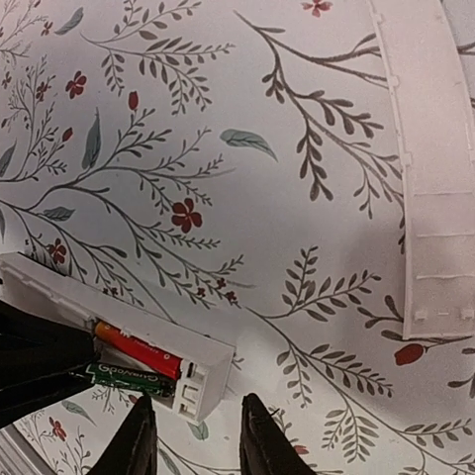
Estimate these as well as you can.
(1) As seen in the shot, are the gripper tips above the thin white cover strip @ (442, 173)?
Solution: No.
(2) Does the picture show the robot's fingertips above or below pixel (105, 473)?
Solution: Above.
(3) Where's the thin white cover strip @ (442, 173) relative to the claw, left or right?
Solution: Right.
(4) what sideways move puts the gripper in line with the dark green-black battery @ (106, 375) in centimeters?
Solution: Left: 3.6 cm.
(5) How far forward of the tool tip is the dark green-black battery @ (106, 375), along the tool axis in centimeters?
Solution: 2.8 cm.
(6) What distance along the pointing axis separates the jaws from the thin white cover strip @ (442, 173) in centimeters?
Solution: 2.6 cm.
